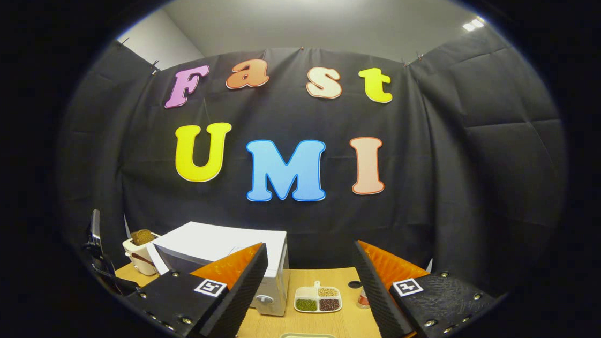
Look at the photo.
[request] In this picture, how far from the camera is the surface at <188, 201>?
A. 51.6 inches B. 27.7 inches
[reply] B
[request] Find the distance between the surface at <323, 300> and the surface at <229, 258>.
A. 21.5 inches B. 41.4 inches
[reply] A
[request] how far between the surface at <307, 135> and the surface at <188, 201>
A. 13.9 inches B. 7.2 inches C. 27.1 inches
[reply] C
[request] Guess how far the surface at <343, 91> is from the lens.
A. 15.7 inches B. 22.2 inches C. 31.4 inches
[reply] C
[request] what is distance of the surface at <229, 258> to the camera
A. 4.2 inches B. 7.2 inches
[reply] A
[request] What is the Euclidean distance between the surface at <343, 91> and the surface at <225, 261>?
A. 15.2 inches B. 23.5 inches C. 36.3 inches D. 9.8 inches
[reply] C
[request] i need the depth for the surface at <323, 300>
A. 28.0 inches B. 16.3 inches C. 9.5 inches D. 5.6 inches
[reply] B
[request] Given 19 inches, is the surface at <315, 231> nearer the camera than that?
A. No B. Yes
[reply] A
